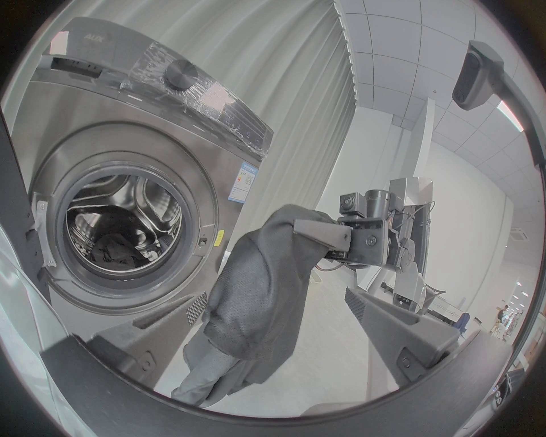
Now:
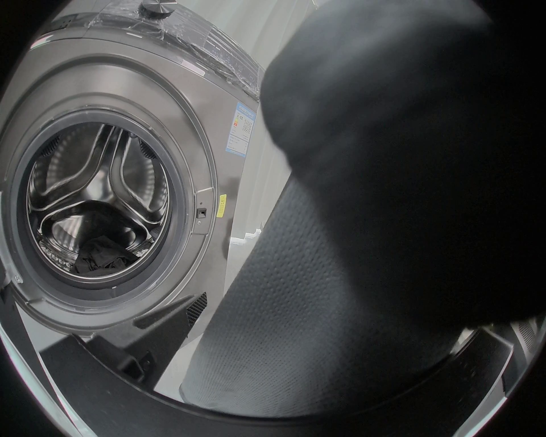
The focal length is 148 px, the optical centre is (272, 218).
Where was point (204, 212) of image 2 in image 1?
[205, 241]
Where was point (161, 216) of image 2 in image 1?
[170, 227]
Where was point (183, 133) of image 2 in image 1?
[197, 186]
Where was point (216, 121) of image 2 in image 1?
[223, 177]
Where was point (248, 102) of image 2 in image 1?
[252, 161]
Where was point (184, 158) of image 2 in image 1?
[196, 203]
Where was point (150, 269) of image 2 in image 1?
[156, 273]
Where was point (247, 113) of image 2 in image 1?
[250, 169]
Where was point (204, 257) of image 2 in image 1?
[198, 272]
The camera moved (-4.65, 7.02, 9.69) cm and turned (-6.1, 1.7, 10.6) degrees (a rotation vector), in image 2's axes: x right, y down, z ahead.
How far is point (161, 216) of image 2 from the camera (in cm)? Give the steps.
Same point in image 1: (170, 227)
Lens distortion: too large to triangulate
Estimated depth ≈ 48.4 cm
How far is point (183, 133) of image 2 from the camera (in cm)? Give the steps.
Same point in image 1: (197, 186)
Lens distortion: too large to triangulate
Estimated depth ≈ 20.2 cm
